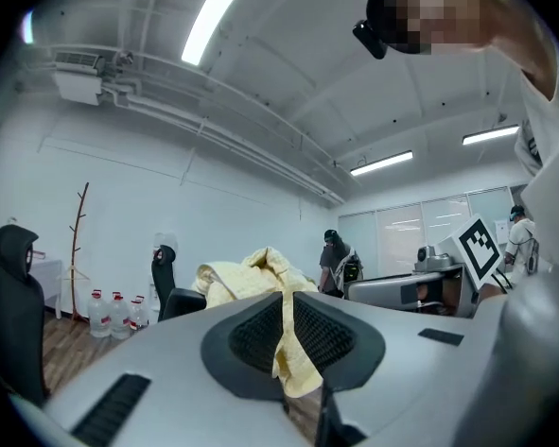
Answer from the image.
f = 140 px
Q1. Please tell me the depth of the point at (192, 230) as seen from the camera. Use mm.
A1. Maybe 1797 millimeters.

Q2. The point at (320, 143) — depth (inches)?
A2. It's roughly 115.4 inches from the lens.

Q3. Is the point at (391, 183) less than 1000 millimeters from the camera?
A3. No

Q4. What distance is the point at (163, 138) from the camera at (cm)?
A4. Looks like 158.7 centimeters.

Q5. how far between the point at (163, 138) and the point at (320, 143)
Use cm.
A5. Somewhere around 303.0 centimeters.

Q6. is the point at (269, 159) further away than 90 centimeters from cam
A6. Yes

